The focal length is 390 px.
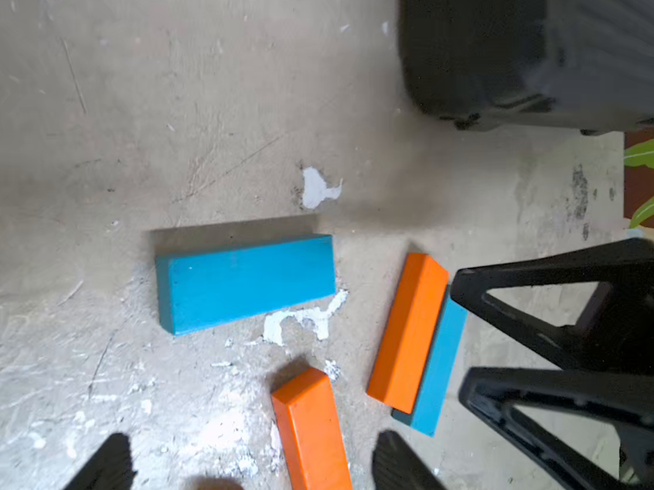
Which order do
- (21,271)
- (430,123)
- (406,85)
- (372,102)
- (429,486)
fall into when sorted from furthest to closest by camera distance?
(430,123)
(406,85)
(372,102)
(21,271)
(429,486)

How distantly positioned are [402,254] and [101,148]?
195 mm

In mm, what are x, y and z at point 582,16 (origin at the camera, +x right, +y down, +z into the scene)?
(141, -122, 249)

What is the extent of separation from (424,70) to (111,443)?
0.242 m

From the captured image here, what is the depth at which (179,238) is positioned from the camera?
162 millimetres

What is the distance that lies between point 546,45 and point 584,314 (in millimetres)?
124

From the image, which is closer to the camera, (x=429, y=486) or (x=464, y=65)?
(x=429, y=486)

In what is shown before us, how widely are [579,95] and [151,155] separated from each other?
251 millimetres

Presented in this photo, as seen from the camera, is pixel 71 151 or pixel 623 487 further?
pixel 623 487

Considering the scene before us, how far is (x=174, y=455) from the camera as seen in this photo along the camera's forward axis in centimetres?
16.6

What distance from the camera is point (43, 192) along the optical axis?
0.411 feet

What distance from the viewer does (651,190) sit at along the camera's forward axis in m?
0.649

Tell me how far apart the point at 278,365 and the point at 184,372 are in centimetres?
5.2

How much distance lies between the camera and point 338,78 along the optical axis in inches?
8.87

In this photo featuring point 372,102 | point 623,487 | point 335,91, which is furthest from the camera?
point 372,102

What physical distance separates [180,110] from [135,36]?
31 mm

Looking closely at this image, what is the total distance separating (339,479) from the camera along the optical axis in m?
0.219

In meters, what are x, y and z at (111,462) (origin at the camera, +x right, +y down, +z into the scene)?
(-0.046, 0.043, 0.078)

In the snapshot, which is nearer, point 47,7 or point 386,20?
point 47,7

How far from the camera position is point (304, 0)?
206 millimetres

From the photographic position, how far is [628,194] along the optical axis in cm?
66.7

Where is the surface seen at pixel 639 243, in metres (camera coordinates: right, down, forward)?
(0.130, -0.001, 0.195)

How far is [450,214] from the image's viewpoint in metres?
0.312
